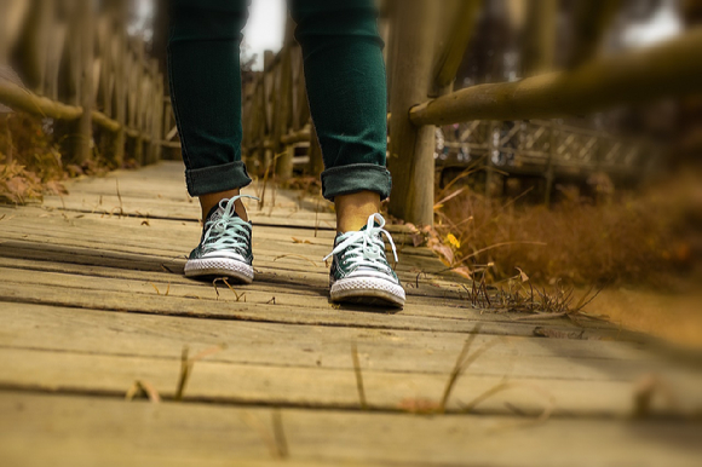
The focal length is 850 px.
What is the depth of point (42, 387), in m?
0.796
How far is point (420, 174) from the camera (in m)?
1.770
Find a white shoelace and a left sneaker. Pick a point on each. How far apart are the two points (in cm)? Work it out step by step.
White shoelace: pixel (366, 244), depth: about 118.8 cm
Left sneaker: pixel (364, 267), depth: about 115.1 cm
Difference across the image: about 3.1 cm
Depth difference = 118.8 - 115.1 = 3.7 cm
Distance = sqrt(difference across the image^2 + depth difference^2) = sqrt(3.1^2 + 3.7^2) = 4.8 cm
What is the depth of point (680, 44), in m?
0.718
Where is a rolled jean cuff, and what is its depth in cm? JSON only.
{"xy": [356, 180], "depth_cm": 121.2}
